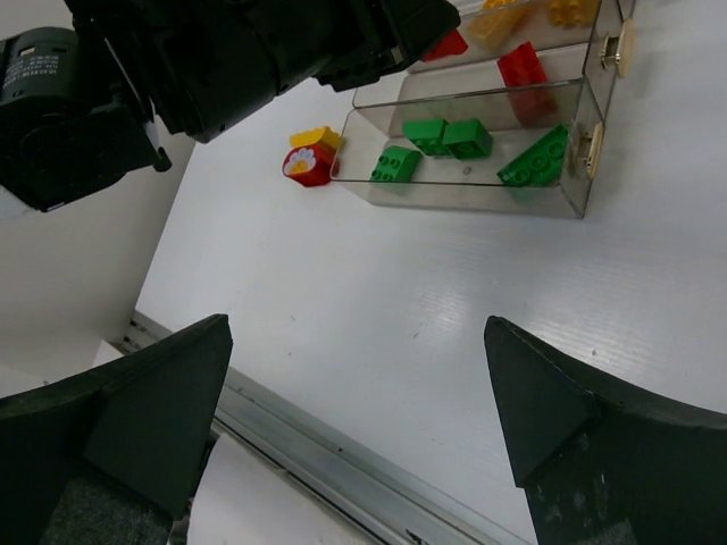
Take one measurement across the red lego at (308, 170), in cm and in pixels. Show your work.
Real span ≈ 4.6 cm
Opposite edges: (308, 147), (308, 186)
Span in pixels = 186 - 147 = 39 px
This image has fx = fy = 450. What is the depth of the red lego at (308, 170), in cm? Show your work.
Distance from the camera = focal length × real span / span in pixels = 450 × 4.6 / 39 = 53.1 cm
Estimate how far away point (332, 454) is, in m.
0.42
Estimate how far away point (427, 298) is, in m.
0.40
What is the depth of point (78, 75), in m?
0.21
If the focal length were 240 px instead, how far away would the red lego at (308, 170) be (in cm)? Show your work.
Distance from the camera = focal length × real span / span in pixels = 240 × 4.6 / 39 = 28.3 cm
